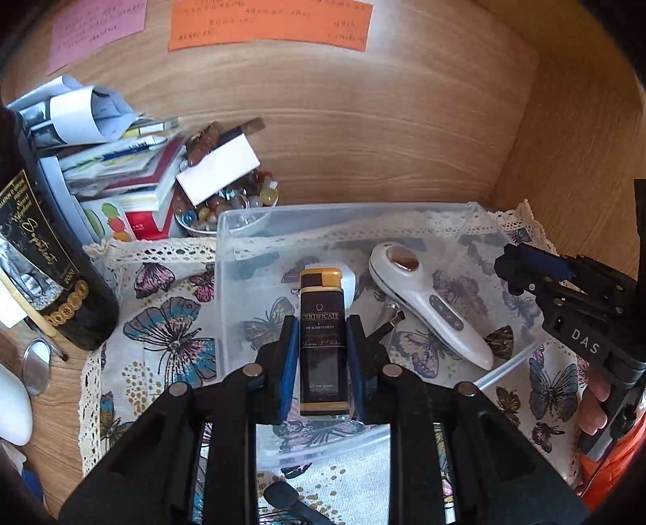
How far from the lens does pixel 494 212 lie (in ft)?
1.089

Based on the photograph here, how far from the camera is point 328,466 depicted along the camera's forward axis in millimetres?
120

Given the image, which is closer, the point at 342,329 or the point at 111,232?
the point at 342,329

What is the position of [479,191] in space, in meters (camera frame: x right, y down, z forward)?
(0.293, -0.131, 0.389)

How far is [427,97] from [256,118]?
0.716 feet

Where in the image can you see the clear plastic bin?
(323, 211)

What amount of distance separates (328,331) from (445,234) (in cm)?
25.4

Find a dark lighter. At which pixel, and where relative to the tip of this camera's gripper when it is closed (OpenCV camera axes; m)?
(323, 322), offset (0.000, -0.005, -0.012)

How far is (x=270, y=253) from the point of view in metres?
0.238

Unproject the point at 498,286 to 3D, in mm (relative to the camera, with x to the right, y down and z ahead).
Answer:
(214, 32, 248)

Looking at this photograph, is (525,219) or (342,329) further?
(525,219)

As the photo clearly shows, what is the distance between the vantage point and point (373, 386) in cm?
7.1

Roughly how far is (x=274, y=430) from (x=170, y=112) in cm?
30.9

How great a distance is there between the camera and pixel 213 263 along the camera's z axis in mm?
208

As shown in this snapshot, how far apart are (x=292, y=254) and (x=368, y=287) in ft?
0.266

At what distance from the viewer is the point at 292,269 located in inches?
9.17

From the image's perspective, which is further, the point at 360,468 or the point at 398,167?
the point at 398,167

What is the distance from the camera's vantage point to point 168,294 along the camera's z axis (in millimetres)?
182

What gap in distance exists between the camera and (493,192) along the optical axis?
393 mm

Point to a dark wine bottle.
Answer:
[49,258]
